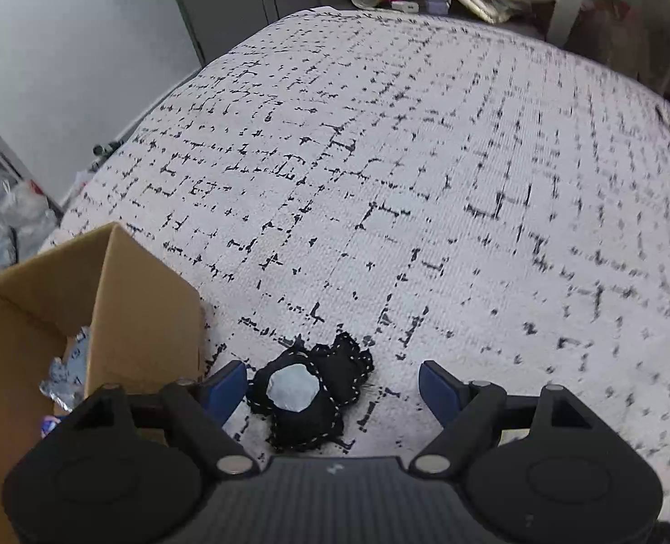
Depth of the black stitched plush located at (310,396) from the viewer? Give it in cm. A rough figure will do.
15

How far off is the bed located at (428,188) from whoever took this picture? Give it in cm. A rough figure will do.
22

Find how much deeper pixel (547,281) is than the cardboard box located at (125,310) in this image. Give it in cm. A rough figure will do.
5

